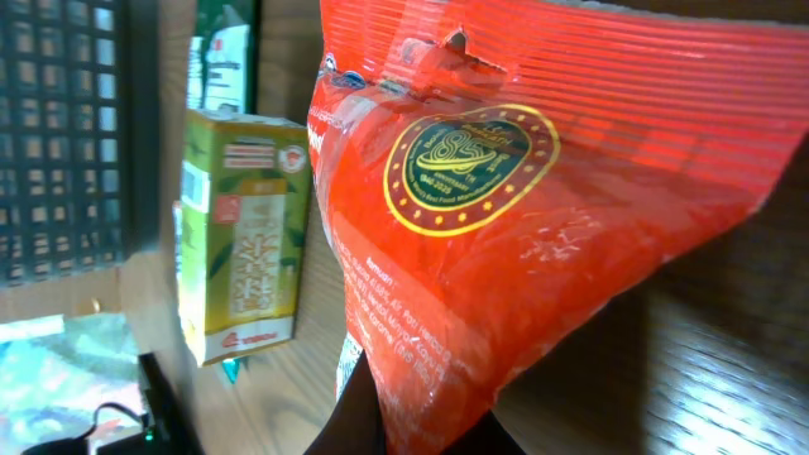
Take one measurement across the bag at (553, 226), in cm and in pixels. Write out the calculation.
Physical span ~ 8.5 cm
Edge pixels: (325, 226), (731, 226)
Apparent span = 731 - 325 = 406 px
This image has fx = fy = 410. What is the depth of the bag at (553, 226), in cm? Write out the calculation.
Depth = focal length * physical span / apparent span = 410 * 8.5 / 406 = 8.6 cm
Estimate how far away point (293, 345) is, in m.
0.254
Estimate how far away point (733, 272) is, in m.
0.088
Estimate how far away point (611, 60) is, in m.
0.095
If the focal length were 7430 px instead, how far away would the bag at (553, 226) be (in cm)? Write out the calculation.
Depth = focal length * physical span / apparent span = 7430 * 8.5 / 406 = 155.6 cm
